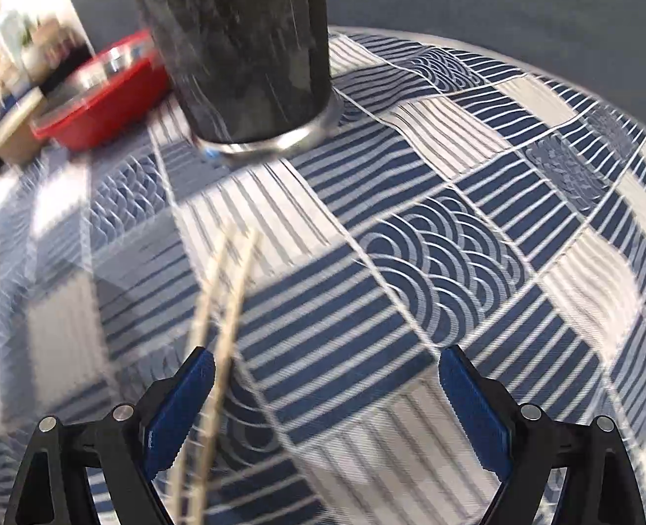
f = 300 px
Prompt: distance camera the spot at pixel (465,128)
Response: Approx. 188 mm.

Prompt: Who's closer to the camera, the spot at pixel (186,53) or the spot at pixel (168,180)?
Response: The spot at pixel (186,53).

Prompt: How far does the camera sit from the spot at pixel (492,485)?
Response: Approx. 91 mm.

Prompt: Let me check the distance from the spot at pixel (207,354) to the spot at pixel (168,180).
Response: Approx. 135 mm.

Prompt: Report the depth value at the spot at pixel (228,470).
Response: Approx. 104 mm.

